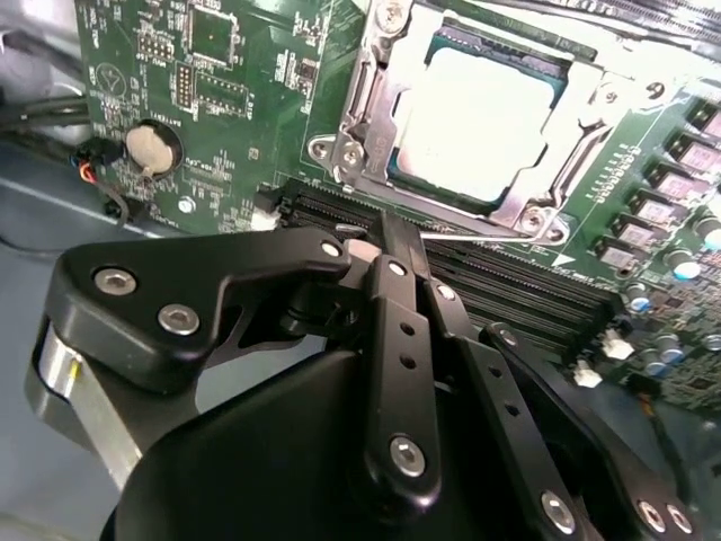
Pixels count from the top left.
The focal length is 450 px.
| point column 585, row 76 z-depth (centimetres) | 13.0 |
| the motherboard near column 227, row 100 depth (from camera) (centimetres) | 16.4 |
| point column 376, row 205 compared to point column 454, row 62, nearer | point column 454, row 62 |
| which nearer the cpu near column 480, row 120 vs point column 252, row 153 | cpu near column 480, row 120 |
